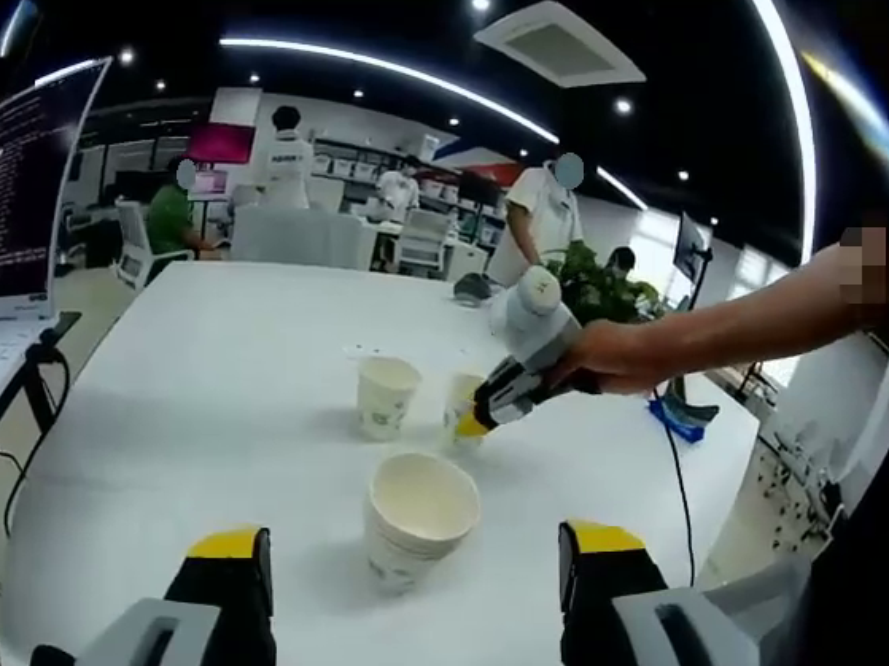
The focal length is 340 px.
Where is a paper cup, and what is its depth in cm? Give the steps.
Position in the image: (388, 380)
Endpoints: (389, 358), (389, 441)
Size in pixels = 441 − 358 = 83 px
True size ≈ 10.2 cm
Depth = focal length × true size ÷ size in pixels = 340 × 10.2 ÷ 83 = 41.8 cm
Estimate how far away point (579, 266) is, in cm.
73.0
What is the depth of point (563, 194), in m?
1.318
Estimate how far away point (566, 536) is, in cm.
9.6
